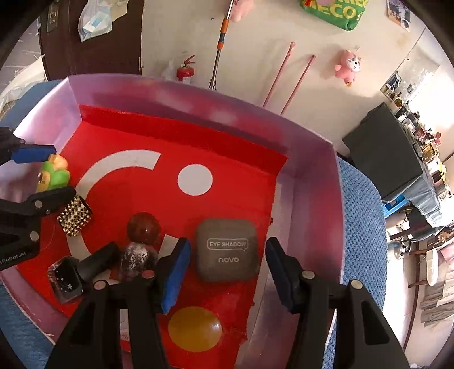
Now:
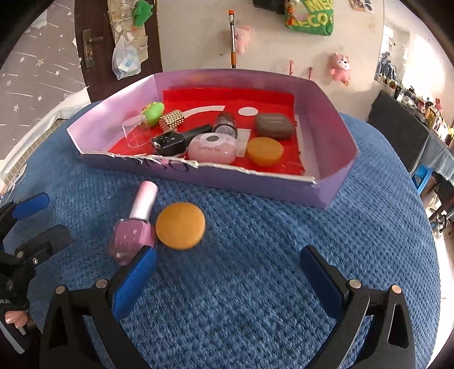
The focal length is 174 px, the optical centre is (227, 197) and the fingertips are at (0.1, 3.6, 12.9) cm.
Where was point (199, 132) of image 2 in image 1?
[103, 262]
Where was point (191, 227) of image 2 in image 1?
out of view
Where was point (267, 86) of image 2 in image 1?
[242, 125]
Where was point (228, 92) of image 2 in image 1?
[175, 126]
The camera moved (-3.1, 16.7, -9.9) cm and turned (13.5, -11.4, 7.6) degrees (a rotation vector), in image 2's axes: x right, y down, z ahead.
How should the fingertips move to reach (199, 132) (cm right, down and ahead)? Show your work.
In image 1: (103, 262)
Lens distortion: too large to triangulate
Depth ≈ 20.2 cm
Right of the camera ≈ -3.4 cm
Down from the camera ≈ -7.9 cm
From the fingertips = (right, down, depth) − fingertips = (-3.4, -7.9, 20.2) − (0.1, 3.6, 12.9) = (-3.5, -11.5, 7.3) cm
Between the fingers? no
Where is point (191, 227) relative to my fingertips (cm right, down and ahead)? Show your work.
In image 1: out of view, so can't triangulate
Depth ≈ 12.0 cm
Right of the camera = (x − centre x) × depth ÷ focal length = (191 − 227) × 12.0 ÷ 174 = -2.5 cm
Down from the camera = (y − centre y) × depth ÷ focal length = (227 − 197) × 12.0 ÷ 174 = 2.1 cm
From the fingertips = (right, down, depth) − fingertips = (-2.5, 2.1, 12.0) − (0.1, 3.6, 12.9) = (-2.6, -1.5, -0.9) cm
Between the fingers? maybe
